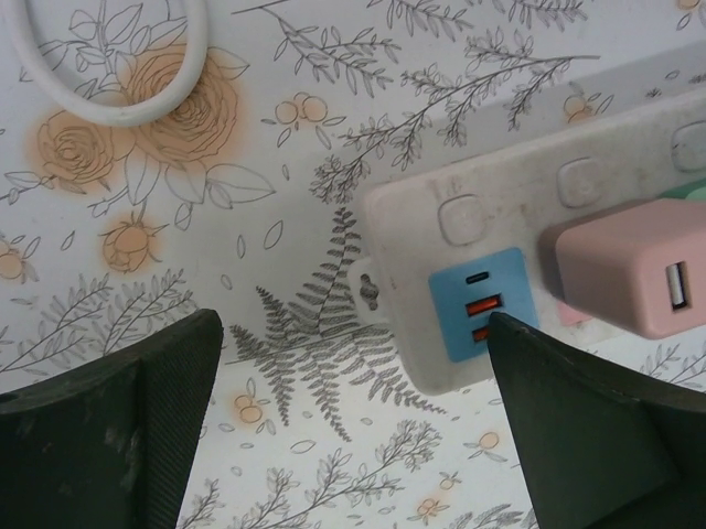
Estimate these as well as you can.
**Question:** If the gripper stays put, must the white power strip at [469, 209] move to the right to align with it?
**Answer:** No

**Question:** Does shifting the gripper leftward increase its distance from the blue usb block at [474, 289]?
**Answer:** Yes

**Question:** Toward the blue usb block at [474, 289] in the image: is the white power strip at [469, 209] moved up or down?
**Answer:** Down

